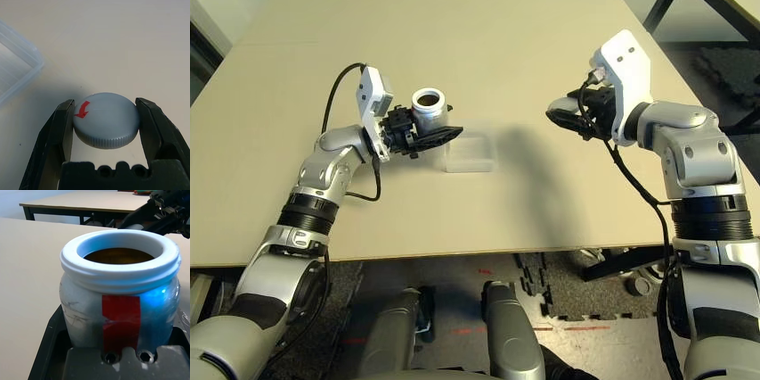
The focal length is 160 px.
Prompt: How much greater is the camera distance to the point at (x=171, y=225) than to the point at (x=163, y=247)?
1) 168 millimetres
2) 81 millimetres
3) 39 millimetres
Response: 1)

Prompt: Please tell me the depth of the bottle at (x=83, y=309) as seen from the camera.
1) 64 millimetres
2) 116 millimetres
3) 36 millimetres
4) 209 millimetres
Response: 1)

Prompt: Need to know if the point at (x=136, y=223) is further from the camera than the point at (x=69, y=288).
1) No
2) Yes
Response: 2)

